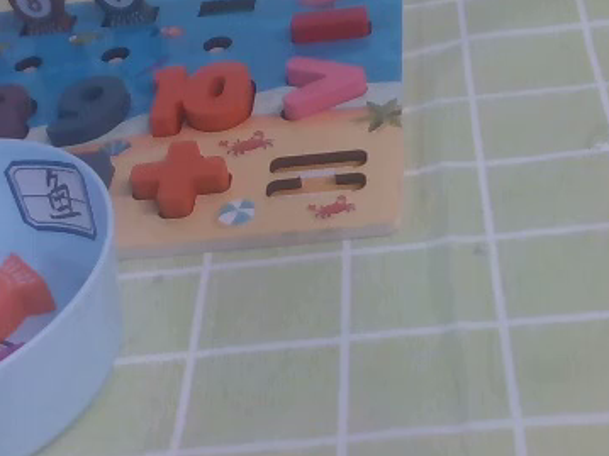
Operator: board visible? Write 1 for yes and 0 for no.
Robot: 1
